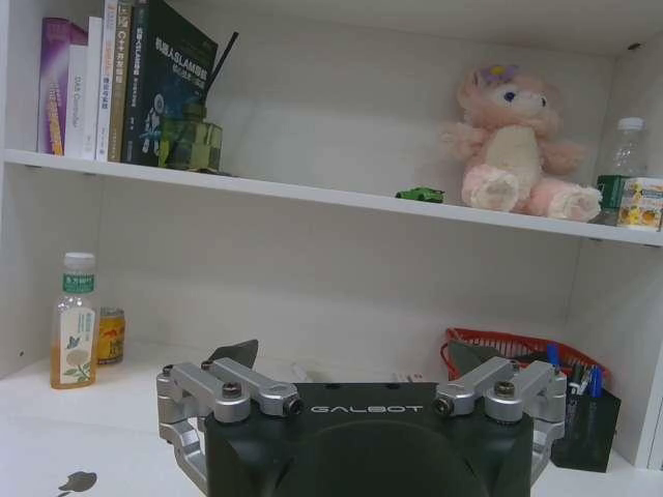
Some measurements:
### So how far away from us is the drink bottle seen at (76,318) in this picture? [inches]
23.8 in, roughly.

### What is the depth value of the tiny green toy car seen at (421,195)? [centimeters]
Roughly 61.7 cm from the viewpoint.

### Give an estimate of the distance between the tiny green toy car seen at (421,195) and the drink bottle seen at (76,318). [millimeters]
I get 549 mm.

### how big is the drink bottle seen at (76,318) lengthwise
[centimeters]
It measures roughly 20.6 cm.

